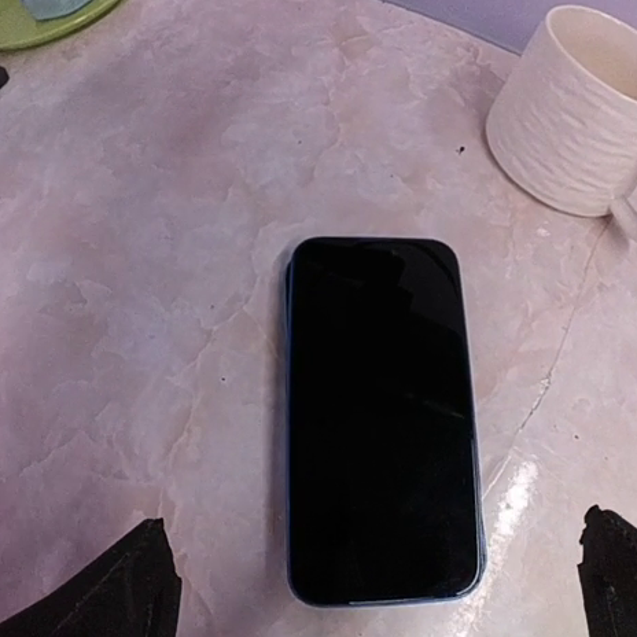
The z-distance from the camera to the table at (x=111, y=253) is 21.0 centimetres.
Taking depth into account, the table at (x=111, y=253) and the white mug at (x=591, y=109) are 23.7 centimetres apart.
The estimated width of the phone at (x=378, y=418) is 7.3 centimetres.
Along the camera's viewing axis, the phone at (x=378, y=418) is 18.2 centimetres out.
